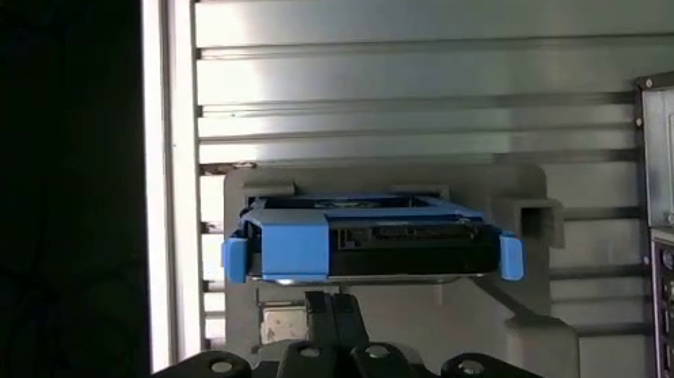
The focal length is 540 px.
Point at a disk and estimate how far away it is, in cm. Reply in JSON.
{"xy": [398, 247], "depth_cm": 21.2}
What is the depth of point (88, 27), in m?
1.216
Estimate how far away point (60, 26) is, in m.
1.214
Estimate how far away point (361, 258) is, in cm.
21.1
